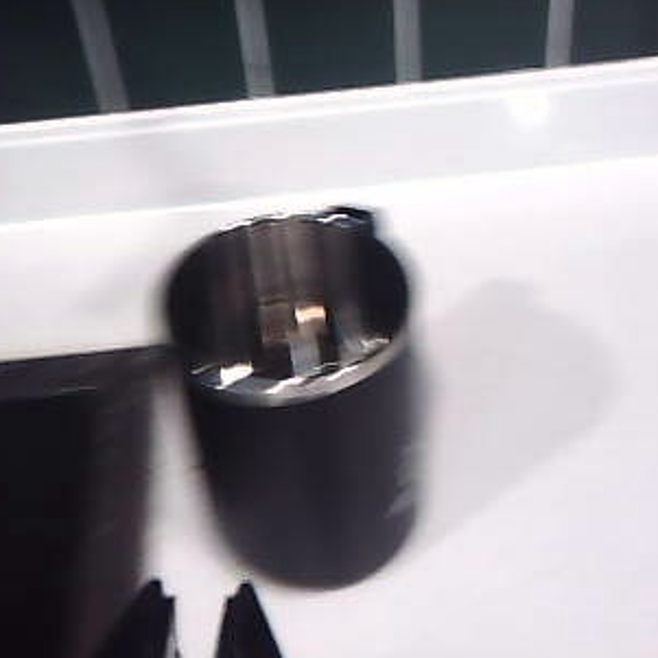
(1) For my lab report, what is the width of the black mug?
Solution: 0.071 metres
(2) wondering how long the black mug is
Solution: 0.129 metres
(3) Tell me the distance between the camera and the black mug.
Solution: 0.362 metres
